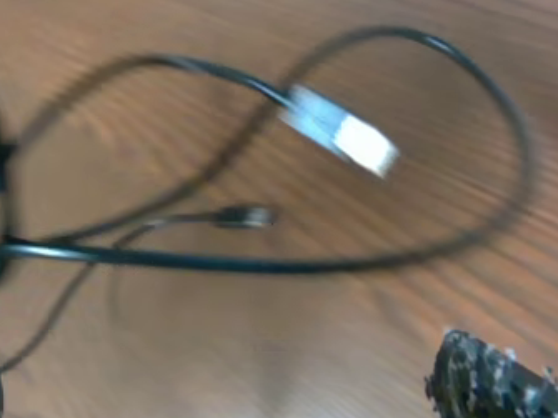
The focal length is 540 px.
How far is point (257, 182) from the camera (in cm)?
37.2
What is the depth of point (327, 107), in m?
0.36
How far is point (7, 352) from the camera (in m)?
0.44
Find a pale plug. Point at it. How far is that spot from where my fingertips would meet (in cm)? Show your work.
Where the fingertips would meet: at (202, 399), depth ≈ 9.5 cm
Pale plug: at (345, 139), depth ≈ 34.6 cm
Ahead = object depth - fingertip depth = 34.6 - 9.5 = 25.1 cm
Right of the fingertips ≈ 9.1 cm
Down from the fingertips ≈ -7.4 cm
Straight-line distance = sqrt(ahead^2 + right^2 + down^2) = sqrt(25.1^2 + 9.1^2 + (-7.4)^2) = 27.7 cm
